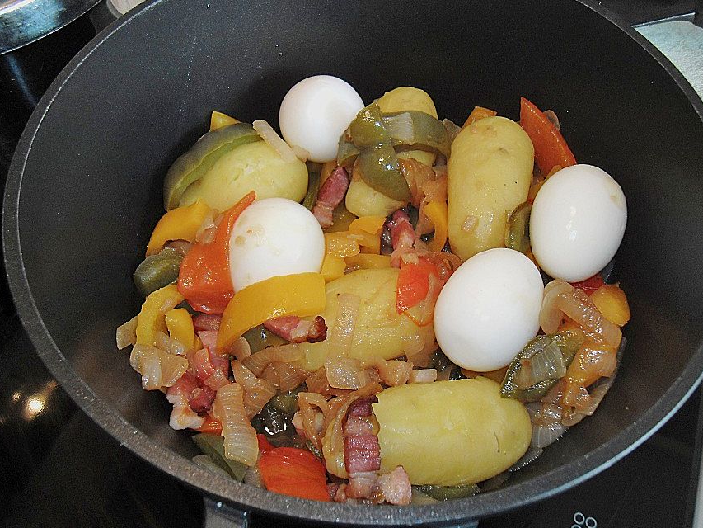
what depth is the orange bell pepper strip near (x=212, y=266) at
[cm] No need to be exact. 51
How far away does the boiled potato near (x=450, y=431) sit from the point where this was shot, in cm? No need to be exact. 46
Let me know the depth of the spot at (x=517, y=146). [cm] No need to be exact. 53
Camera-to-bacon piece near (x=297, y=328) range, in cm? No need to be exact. 49
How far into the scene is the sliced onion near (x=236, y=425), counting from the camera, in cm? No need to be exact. 48
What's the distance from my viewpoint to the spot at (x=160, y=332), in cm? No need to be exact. 51
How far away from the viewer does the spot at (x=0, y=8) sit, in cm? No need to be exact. 53
